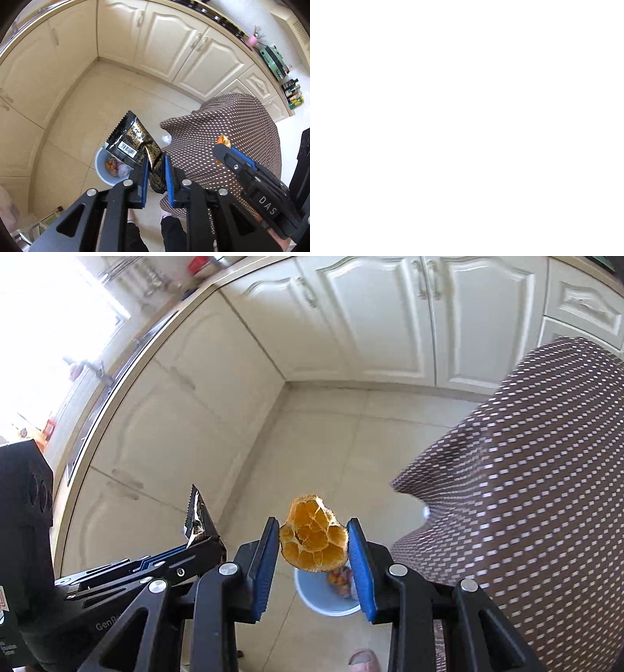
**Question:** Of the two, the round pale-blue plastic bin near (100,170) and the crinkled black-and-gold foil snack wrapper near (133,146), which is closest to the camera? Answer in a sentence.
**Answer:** It's the crinkled black-and-gold foil snack wrapper.

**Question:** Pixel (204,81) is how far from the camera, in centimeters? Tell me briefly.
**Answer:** Around 88.2 centimetres.

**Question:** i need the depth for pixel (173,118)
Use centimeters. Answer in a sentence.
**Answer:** Its depth is about 44.2 centimetres.

